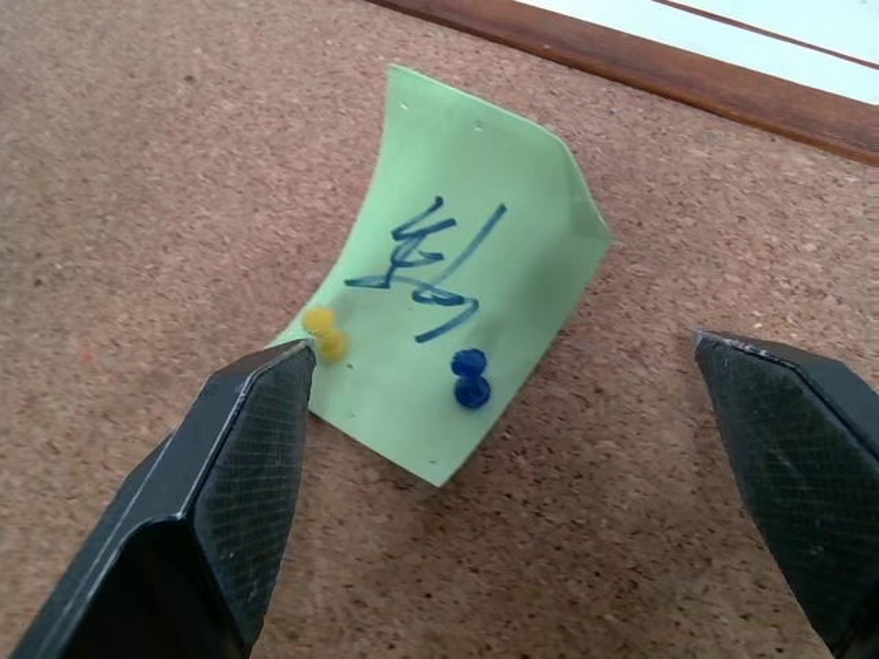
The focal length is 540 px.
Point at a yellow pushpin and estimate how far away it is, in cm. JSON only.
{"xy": [323, 332], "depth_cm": 11.4}
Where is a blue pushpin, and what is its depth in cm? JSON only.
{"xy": [467, 383], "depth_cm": 10.9}
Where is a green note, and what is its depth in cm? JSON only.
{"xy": [462, 295], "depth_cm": 12.1}
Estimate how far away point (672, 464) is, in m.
0.102
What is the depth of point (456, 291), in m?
0.121
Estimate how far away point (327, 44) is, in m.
0.170
